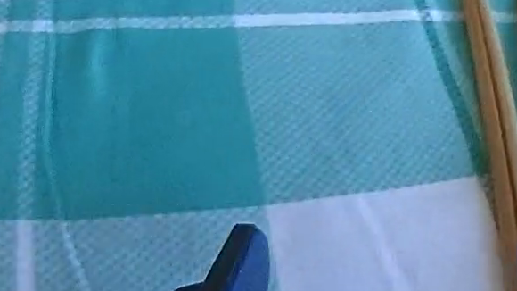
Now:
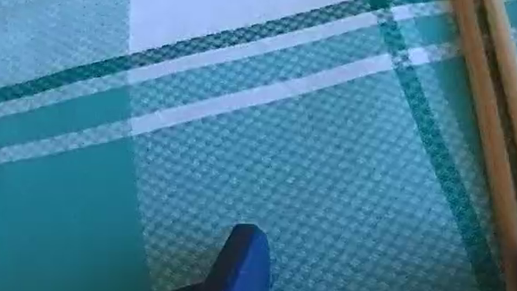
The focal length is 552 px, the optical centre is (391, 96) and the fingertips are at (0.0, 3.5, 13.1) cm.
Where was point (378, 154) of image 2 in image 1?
[409, 69]
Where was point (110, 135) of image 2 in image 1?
[217, 23]
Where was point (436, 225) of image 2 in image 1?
[445, 118]
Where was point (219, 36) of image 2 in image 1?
out of view
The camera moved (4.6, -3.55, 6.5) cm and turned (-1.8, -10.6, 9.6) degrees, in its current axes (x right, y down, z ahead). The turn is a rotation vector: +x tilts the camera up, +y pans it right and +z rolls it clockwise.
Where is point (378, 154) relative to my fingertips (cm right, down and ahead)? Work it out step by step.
Same point in image 1: (409, 69)
Lens distortion: small
Without the rotation = (409, 69) rotated by (1.8, 10.6, -9.6) degrees = (506, 39)
Shift in x = 506 - 378 = 128 px
Pixels from centre = 506 - 391 = 115 px
Depth = (focal length × move right - pixels from centre × move ahead) / shift = (552 × 4.6 - 115 × 6.5) / 128 = (2539.2 - 747.5) / 128 = 1791.7 / 128 = 14.0 cm
Right of the camera = (x - centre x) × depth / focal length = (378 - 391) × 14.0 / 552 = -0.3 cm
Down from the camera = (y - centre y) × depth / focal length = (154 - 96) × 14.0 / 552 = 1.5 cm
Offset = (right, down, depth) - fingertips = (-0.3, 1.5, 14.0) - (0.0, 3.5, 13.1) = (-0.3, -2.0, 0.9) cm
Between the fingers? maybe
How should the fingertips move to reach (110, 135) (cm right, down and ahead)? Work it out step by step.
Same point in image 1: (217, 23)
Lens distortion: too large to triangulate
Estimated depth ≈ 13.6 cm
Right of the camera ≈ -7.7 cm
Down from the camera ≈ 1.1 cm
Offset = (right, down, depth) - fingertips = (-7.7, 1.1, 13.6) - (0.0, 3.5, 13.1) = (-7.7, -2.4, 0.5) cm
Between the fingers? no
